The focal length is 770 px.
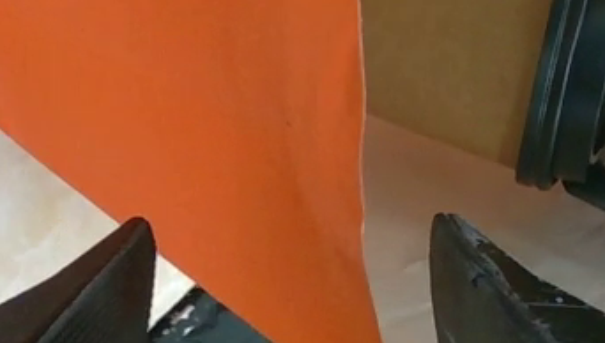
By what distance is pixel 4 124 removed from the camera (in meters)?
0.30

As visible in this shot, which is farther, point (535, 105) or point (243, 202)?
point (535, 105)

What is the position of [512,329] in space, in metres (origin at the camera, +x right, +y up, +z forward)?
(0.025, -0.019, 0.093)

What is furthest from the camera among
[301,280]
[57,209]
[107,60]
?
[57,209]

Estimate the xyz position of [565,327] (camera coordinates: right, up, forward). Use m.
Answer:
(0.031, -0.018, 0.091)

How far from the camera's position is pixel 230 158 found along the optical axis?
0.16 meters

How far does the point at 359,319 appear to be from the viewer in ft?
0.48

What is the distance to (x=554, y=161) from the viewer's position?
217 millimetres

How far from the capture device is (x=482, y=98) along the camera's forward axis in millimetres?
225

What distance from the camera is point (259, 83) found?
0.14 metres

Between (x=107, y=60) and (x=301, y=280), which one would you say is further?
(x=107, y=60)

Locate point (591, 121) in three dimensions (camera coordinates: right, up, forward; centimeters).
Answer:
(8.0, 1.4, 21.1)

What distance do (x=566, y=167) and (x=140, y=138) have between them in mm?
118

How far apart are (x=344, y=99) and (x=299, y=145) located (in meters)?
0.02

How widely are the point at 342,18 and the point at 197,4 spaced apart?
44mm

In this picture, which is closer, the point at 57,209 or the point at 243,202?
the point at 243,202

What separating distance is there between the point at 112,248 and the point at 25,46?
0.481ft

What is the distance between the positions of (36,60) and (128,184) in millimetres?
61

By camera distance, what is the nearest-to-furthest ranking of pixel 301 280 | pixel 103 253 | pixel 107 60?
pixel 103 253 → pixel 301 280 → pixel 107 60

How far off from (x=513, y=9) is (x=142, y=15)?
0.348 feet

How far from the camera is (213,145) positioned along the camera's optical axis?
168 millimetres

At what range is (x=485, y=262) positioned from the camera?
116mm

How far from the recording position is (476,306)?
110 mm
